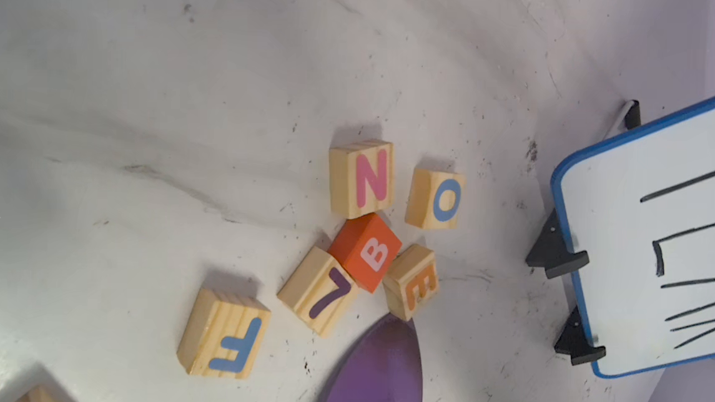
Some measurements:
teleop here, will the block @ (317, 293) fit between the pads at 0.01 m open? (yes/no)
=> No
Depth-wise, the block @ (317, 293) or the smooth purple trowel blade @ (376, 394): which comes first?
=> The block is nearer.
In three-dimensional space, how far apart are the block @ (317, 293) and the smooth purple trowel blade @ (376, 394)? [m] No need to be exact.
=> I'd say 0.08 m.
